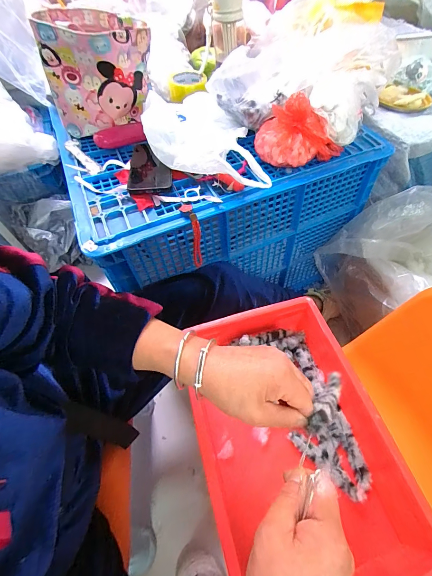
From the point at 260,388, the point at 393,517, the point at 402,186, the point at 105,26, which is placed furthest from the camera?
the point at 402,186

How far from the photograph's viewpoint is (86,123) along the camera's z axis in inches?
23.99

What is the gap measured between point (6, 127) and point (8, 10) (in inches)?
11.13

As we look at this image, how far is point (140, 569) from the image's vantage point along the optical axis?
64.7 cm

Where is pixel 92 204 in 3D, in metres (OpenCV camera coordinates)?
(-0.214, -0.149, 0.511)

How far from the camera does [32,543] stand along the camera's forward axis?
28.2 cm

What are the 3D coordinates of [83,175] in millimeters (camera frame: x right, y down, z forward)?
(-257, -223, 566)

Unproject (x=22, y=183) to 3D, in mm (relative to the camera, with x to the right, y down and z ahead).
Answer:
(-576, -319, 889)

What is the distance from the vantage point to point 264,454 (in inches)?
18.46

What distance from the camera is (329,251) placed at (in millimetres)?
717

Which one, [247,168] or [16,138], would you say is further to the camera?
[16,138]

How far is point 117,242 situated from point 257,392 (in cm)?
32.1

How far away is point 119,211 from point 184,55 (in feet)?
1.77

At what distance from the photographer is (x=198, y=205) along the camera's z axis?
0.51 m

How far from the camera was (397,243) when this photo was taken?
25.74 inches

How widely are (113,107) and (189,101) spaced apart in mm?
168

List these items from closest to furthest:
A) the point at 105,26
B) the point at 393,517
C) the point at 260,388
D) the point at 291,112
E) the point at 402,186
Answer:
the point at 260,388
the point at 393,517
the point at 291,112
the point at 105,26
the point at 402,186

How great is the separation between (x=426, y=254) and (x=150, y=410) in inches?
32.17

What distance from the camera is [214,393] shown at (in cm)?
30.2

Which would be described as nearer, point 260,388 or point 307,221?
point 260,388

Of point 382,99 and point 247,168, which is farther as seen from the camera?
point 382,99

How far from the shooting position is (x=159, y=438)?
0.80 m

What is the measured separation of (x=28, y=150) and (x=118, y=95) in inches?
15.66
